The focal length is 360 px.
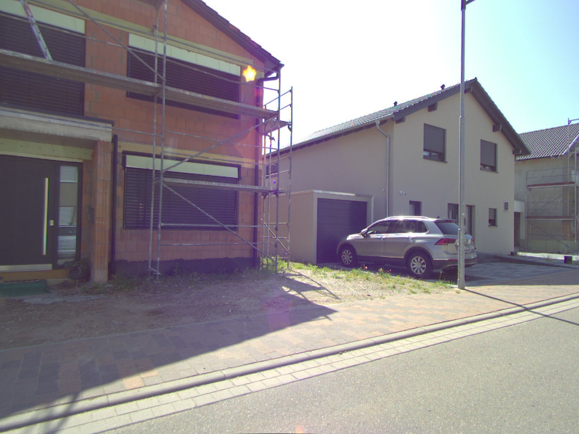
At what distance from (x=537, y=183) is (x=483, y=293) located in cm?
2050

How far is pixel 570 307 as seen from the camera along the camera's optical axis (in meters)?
6.37

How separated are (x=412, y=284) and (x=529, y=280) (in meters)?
3.63

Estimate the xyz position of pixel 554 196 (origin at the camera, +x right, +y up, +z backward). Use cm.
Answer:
(1776, 130, -2317)

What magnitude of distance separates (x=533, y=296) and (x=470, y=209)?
10541 millimetres

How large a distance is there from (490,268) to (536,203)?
16527mm

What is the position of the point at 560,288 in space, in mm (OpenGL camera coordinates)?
(6294, -1552, -8030)

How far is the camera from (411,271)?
9812 millimetres

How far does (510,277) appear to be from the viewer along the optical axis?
31.3ft

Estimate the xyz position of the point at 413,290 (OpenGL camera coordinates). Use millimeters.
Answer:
(2770, -1472, -7459)

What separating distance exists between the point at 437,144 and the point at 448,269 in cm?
685

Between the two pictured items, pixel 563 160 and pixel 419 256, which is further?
pixel 563 160

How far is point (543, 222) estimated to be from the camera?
2364 cm

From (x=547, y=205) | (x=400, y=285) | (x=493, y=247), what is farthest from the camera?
(x=547, y=205)

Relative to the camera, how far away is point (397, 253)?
9.99 m

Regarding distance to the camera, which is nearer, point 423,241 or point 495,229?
point 423,241

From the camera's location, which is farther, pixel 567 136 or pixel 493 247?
pixel 567 136

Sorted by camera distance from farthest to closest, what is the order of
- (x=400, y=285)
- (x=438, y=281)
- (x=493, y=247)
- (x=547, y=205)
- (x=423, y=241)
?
(x=547, y=205) > (x=493, y=247) > (x=423, y=241) > (x=438, y=281) > (x=400, y=285)

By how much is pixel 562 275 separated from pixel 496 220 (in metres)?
8.42

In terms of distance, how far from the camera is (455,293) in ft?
23.9

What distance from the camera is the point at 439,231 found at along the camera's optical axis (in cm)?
952

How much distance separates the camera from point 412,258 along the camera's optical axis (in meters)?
9.86

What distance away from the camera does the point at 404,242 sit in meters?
9.80
